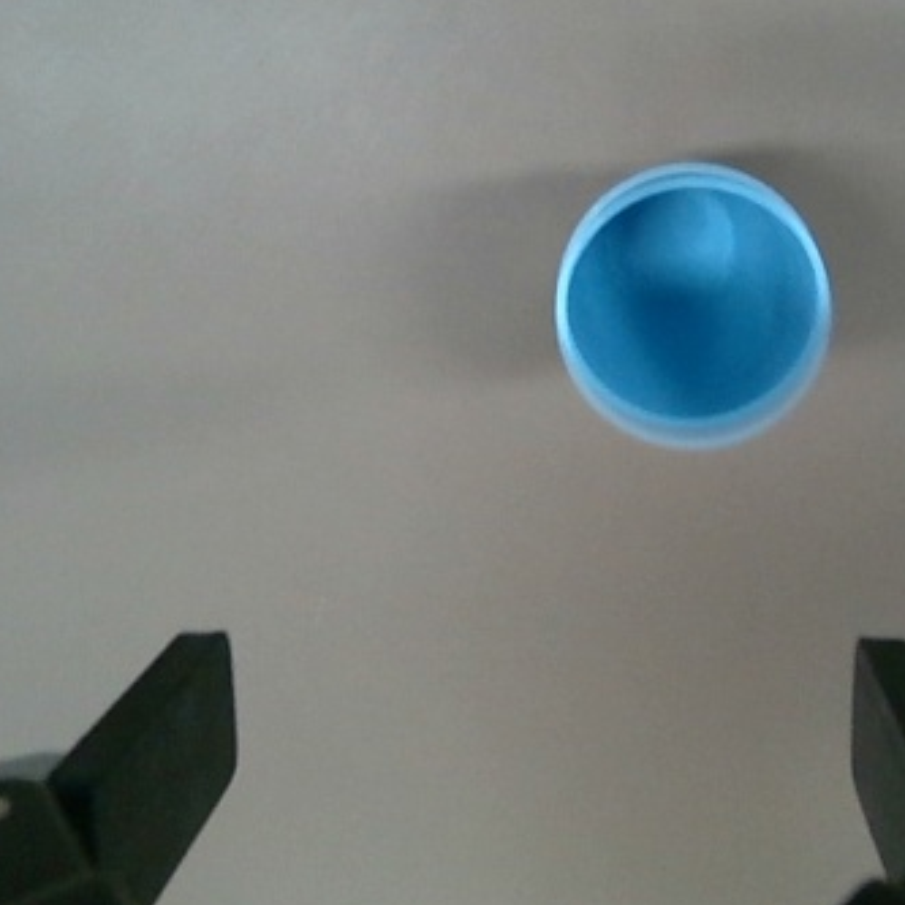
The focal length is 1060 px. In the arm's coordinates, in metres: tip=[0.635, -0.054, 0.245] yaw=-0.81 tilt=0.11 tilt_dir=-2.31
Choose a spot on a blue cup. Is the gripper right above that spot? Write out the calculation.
Blue cup: at (694, 284)
Where the gripper would land: (576, 346)
Gap right in the picture ≈ 0.044 m
Gap up in the picture ≈ 0.023 m
Picture right, in the arm's axes = (cos(yaw), sin(yaw)) = (cos(-0.81), sin(-0.81)) = (0.689, -0.724)
Picture up, in the arm's axes = (-sin(yaw), cos(yaw)) = (0.724, 0.689)
Move = gap right × picture right + gap up × picture up = 0.044 × (0.689, -0.724) + 0.023 × (0.724, 0.689) = (0.047, -0.016) m
Target = tip + move = (0.635, -0.054) + (0.047, -0.016) = (0.682, -0.070) m
Length of the move = √(0.047² + (-0.016)²) = 0.050 m
Lined up (within 0.02 m)? 0.050 ≥ 0.02, so no
